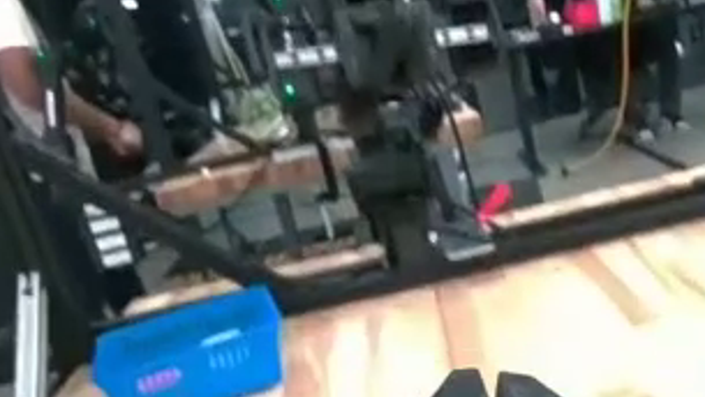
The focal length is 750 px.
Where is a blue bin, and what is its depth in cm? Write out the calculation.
Location: (186, 358)
Opposite edges: (104, 389), (279, 329)
Apparent size = √((279 - 104)² + (389 - 329)²) = 185 px
Physical size ≈ 14.0 cm
Distance = focal length × physical size / apparent size = 750 × 14.0 / 185 = 56.8 cm
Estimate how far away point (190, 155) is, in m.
2.008
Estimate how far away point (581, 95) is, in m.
4.751
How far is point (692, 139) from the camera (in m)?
4.528
